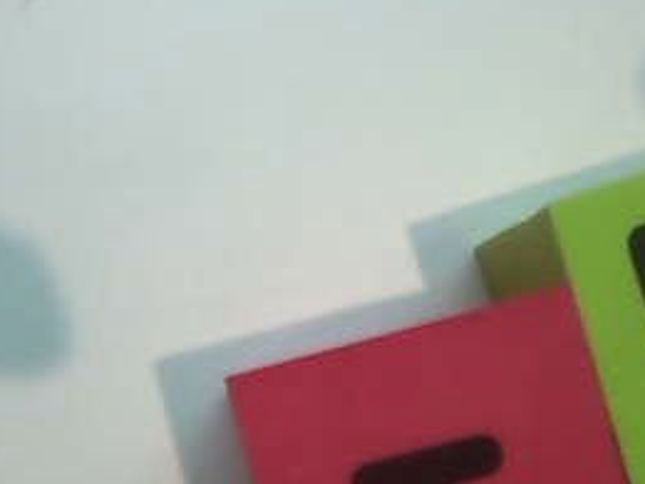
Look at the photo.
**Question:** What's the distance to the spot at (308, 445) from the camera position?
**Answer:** 5.9 in.

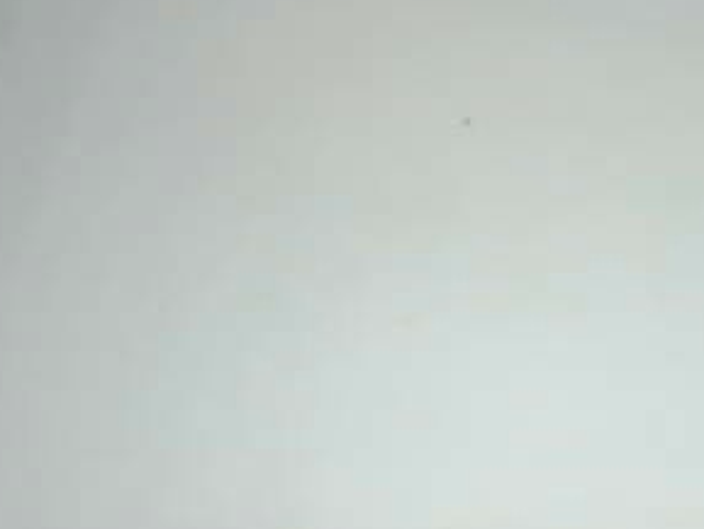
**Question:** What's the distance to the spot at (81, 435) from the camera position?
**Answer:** 14.4 in.

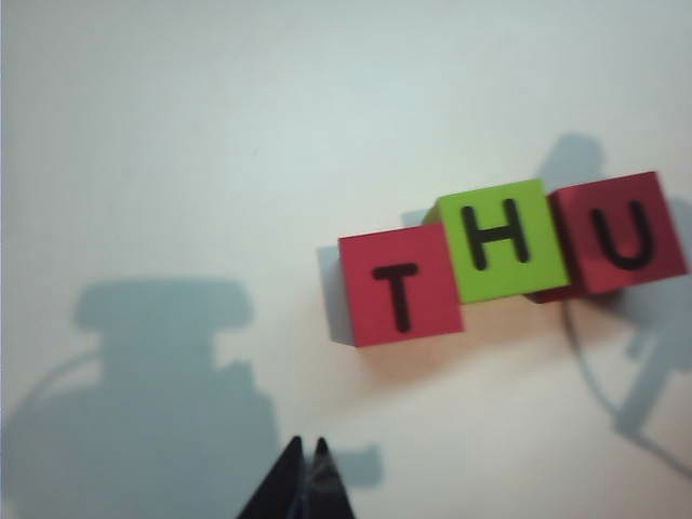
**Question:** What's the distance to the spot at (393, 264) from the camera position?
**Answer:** 9.1 in.

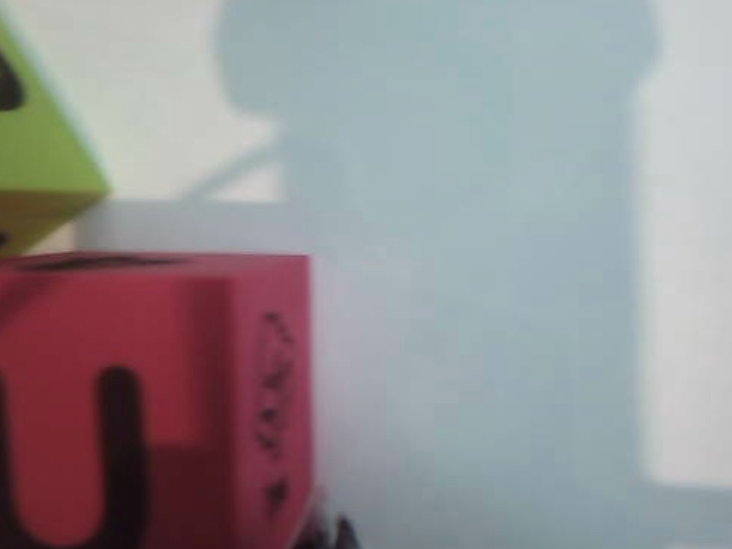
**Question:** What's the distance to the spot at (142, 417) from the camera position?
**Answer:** 3.5 in.

